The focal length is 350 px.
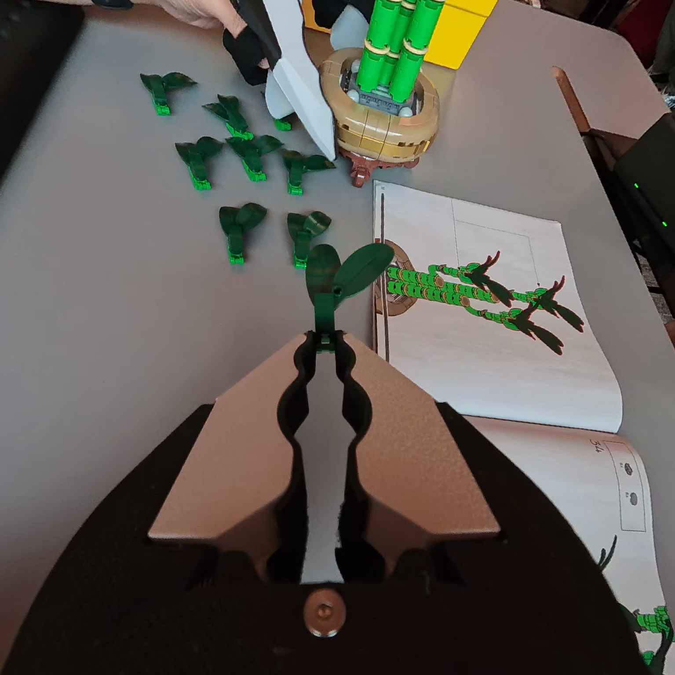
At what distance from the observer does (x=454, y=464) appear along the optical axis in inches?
3.00

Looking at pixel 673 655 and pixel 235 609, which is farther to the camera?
pixel 673 655

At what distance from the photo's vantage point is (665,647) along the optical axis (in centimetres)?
18.4

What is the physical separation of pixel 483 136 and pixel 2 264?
41.3 cm

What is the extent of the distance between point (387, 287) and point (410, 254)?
4.0 centimetres

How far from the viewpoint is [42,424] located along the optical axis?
16.8 cm

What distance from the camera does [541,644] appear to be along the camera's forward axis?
44 millimetres

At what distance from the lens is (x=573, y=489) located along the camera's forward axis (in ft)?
0.685

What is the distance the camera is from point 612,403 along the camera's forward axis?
0.799ft

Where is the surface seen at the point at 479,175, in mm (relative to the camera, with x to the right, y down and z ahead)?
(133, -149, 347)

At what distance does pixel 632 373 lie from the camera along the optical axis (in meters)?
0.274

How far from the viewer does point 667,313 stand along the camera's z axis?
32.5 cm

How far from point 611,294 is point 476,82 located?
0.284m

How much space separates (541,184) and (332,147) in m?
0.228

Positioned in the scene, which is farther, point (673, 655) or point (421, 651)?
point (673, 655)

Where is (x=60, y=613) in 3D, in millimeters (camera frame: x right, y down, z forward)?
(-42, 42, 49)

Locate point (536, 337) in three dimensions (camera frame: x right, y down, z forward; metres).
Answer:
(0.145, 0.001, 0.262)

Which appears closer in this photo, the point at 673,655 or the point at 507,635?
the point at 507,635

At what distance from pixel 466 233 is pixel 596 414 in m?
0.167

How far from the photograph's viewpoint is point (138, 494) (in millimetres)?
68
